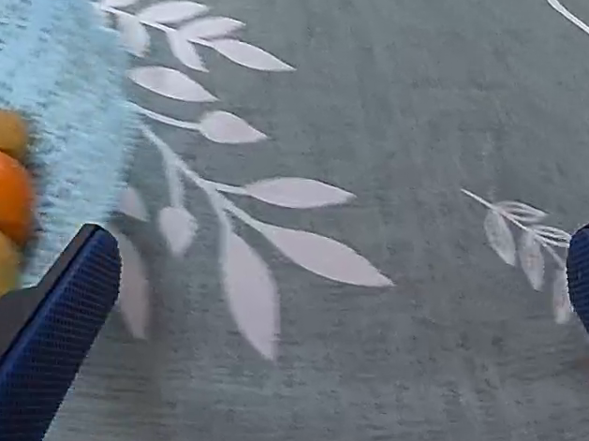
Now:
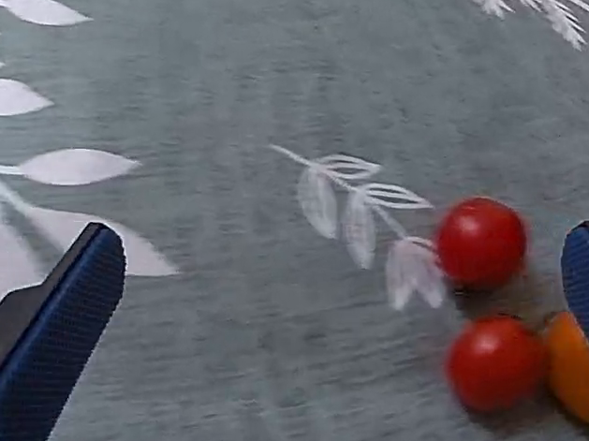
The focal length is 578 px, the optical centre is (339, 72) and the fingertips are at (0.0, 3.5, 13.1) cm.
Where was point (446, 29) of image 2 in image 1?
out of view
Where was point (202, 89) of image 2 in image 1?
[400, 138]
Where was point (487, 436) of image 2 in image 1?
out of view
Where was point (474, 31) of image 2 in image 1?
out of view
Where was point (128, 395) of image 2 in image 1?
[351, 380]
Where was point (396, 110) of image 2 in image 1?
[554, 169]
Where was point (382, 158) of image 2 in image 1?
[546, 207]
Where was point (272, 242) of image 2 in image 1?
[465, 265]
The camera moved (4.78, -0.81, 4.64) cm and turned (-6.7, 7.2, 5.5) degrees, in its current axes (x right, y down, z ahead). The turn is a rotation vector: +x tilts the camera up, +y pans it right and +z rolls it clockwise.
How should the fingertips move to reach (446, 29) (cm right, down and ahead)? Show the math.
In image 1: out of view, so can't triangulate
Depth ≈ 25.4 cm
Right of the camera = (x - centre x) · depth / focal length = (446 - 339) · 25.4 / 578 = 4.7 cm
Down from the camera = (y - centre y) · depth / focal length = (29 - 72) · 25.4 / 578 = -1.9 cm
Offset = (right, down, depth) - fingertips = (4.7, -1.9, 25.4) - (0.0, 3.5, 13.1) = (4.7, -5.4, 12.3) cm
Between the fingers? no
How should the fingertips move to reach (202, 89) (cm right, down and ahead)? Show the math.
In image 1: (400, 138)
Lens distortion: small
Without the rotation = (400, 138) rotated by (6.7, -7.2, -5.5) degrees = (330, 67)
Shift in x = 330 - 202 = 128 px
Pixels from centre = 330 - 339 = -9 px
Depth = (focal length · move right - pixels from centre · move ahead) / shift = (578 · 4.78 - (-9) · 4.64) / 128 = (2762.84 - (-41.76)) / 128 = 2804.6 / 128 = 21.9 cm
Right of the camera = (x - centre x) · depth / focal length = (202 - 339) · 21.9 / 578 = -5.2 cm
Down from the camera = (y - centre y) · depth / focal length = (89 - 72) · 21.9 / 578 = 0.6 cm
Offset = (right, down, depth) - fingertips = (-5.2, 0.6, 21.9) - (0.0, 3.5, 13.1) = (-5.2, -2.9, 8.8) cm
Between the fingers? no
